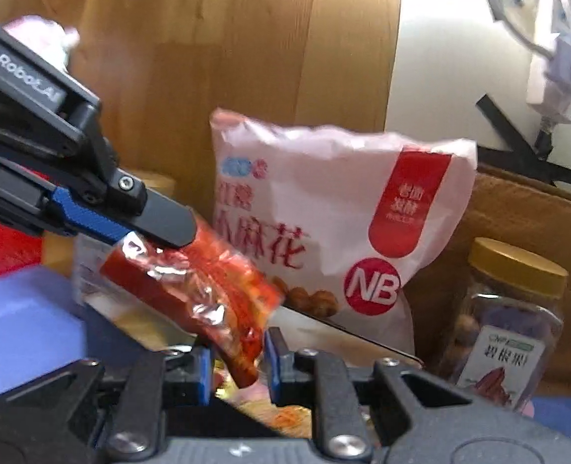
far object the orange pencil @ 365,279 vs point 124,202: no orange pencil in this image
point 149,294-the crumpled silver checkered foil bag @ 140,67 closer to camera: can't see any crumpled silver checkered foil bag
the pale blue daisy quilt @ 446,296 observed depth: not in the image
